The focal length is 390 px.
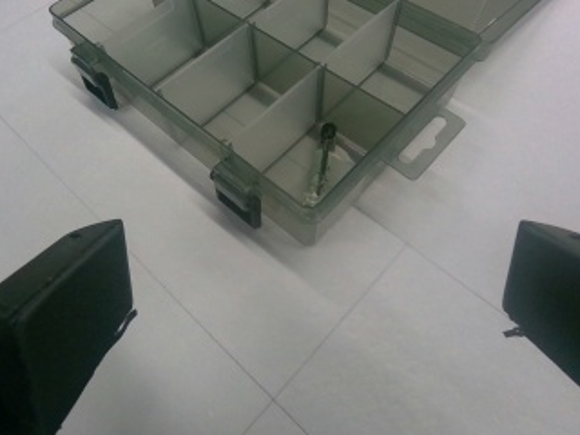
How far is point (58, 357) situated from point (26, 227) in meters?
0.16

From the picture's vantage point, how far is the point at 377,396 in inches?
6.23

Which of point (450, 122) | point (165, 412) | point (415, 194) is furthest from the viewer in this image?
point (415, 194)

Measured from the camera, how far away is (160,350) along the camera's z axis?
16.7 centimetres

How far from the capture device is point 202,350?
167mm

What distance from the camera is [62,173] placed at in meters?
0.21

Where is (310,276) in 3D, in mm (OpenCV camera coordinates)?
(9, 27, 181)

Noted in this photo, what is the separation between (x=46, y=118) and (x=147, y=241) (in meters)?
0.11

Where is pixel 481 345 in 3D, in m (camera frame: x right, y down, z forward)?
(0.080, 0.054, 0.166)

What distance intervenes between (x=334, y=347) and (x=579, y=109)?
191mm

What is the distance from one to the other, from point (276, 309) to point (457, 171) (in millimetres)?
117

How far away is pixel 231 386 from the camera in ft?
0.53

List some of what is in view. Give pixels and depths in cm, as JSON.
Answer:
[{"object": "small dark screw", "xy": [321, 162], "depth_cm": 20.2}]

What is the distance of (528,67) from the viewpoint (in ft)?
0.78

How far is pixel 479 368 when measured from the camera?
0.16 m

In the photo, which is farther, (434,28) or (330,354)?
(434,28)

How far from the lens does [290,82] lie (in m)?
0.21

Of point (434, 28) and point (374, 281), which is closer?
point (374, 281)
